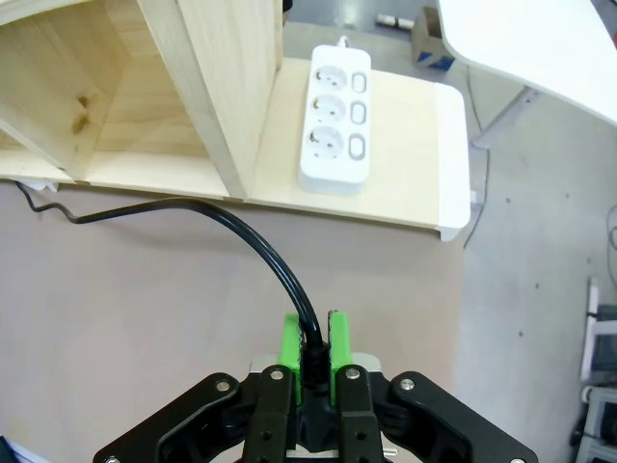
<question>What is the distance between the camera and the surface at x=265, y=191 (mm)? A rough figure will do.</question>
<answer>368 mm</answer>
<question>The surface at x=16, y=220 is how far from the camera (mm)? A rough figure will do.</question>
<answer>395 mm</answer>
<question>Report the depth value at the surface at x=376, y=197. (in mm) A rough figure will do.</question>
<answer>373 mm</answer>
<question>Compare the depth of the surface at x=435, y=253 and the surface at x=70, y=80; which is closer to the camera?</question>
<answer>The surface at x=70, y=80</answer>
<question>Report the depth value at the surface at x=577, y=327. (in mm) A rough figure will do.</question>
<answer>1278 mm</answer>
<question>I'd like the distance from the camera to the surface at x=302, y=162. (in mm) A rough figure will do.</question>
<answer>335 mm</answer>
